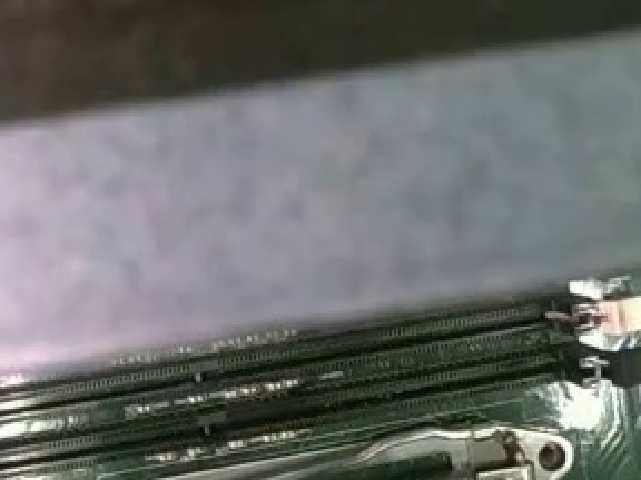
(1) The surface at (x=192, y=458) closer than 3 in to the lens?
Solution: No.
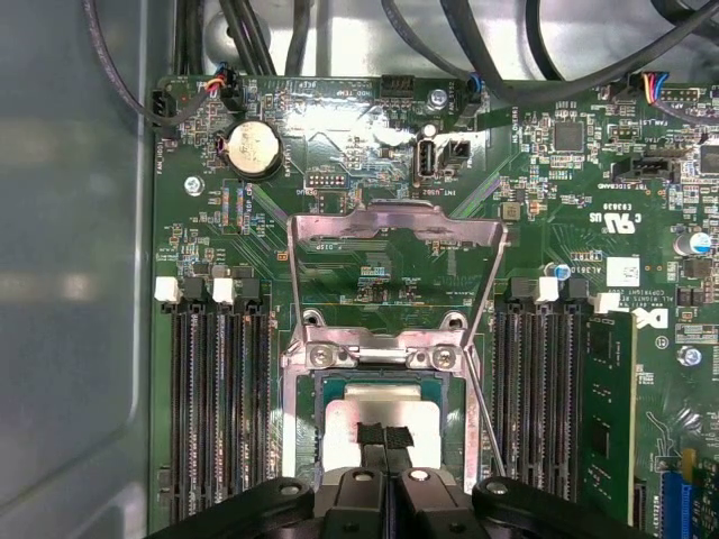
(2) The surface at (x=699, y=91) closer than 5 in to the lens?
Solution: No.
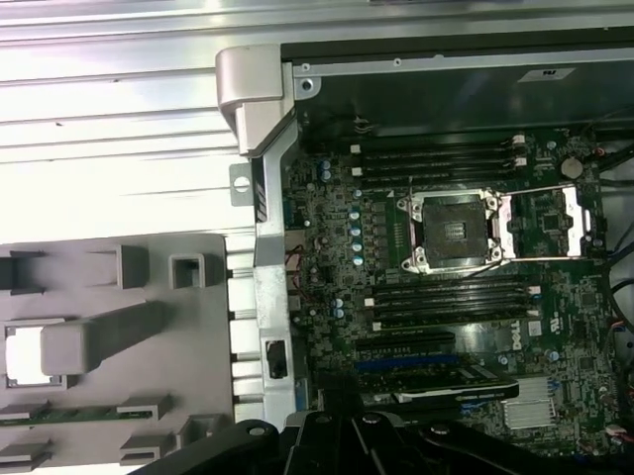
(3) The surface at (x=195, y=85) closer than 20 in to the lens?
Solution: Yes.
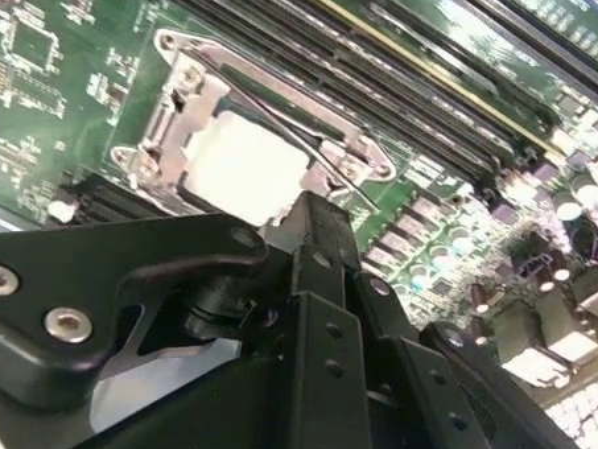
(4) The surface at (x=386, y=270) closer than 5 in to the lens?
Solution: No.
